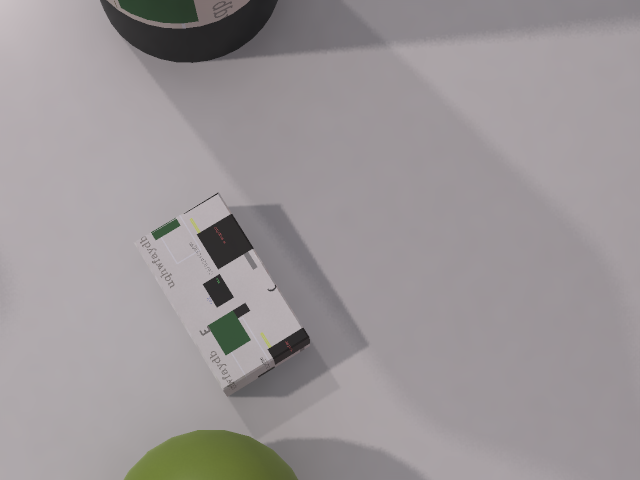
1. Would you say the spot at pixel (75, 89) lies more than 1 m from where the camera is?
No
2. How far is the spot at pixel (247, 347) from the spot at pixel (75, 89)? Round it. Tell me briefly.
roughly 0.15 m
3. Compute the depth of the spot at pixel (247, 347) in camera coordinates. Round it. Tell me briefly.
Approximately 0.51 m.
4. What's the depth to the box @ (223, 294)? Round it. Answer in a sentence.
The depth is 0.52 m.
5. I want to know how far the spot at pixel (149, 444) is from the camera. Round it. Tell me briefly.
Roughly 0.53 m from the viewpoint.
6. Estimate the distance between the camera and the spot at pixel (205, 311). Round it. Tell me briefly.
Approximately 0.51 m.
